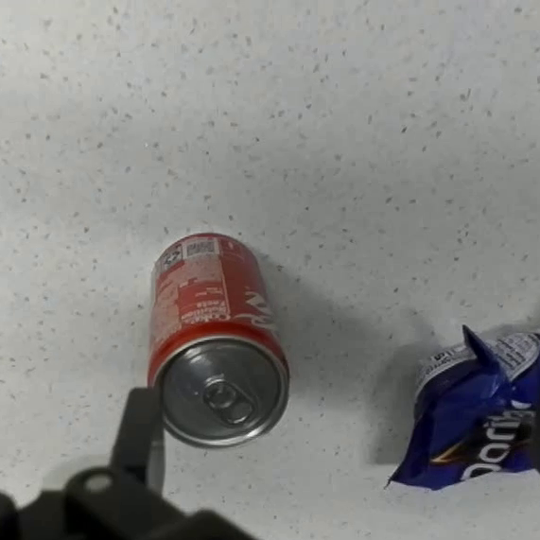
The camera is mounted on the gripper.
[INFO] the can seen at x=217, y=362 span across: 5 centimetres
